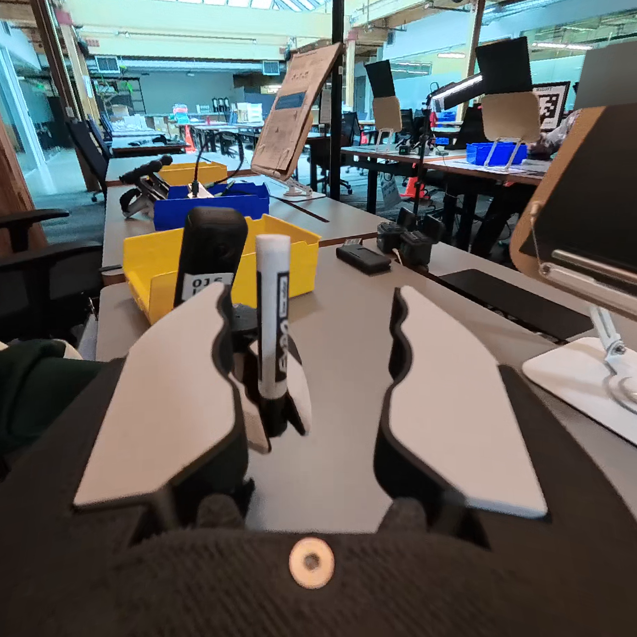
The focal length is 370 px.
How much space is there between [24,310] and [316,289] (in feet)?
2.803

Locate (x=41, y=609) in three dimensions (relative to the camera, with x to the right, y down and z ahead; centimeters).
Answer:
(-3.6, 3.8, 5.0)

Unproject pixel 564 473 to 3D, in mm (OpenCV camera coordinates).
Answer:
(45, 28, 69)

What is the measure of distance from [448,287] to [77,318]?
1033 millimetres

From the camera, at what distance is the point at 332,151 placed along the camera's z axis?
1.704 metres

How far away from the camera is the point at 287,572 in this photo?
0.167 ft

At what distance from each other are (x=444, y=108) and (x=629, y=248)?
2.155 meters

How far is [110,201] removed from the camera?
54.10 inches

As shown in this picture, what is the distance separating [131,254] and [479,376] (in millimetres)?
675

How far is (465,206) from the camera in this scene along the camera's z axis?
2.559 meters

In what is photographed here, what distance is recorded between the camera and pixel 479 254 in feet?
8.166

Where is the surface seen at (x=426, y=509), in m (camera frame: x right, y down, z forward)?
(0.020, 0.035, 0.070)

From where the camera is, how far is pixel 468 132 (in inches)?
133.06

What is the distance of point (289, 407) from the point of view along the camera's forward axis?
9.00 inches

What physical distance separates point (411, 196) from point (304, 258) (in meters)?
4.104

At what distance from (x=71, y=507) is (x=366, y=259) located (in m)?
0.725

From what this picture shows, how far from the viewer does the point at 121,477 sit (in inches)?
2.56

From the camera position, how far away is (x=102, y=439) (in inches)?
2.81
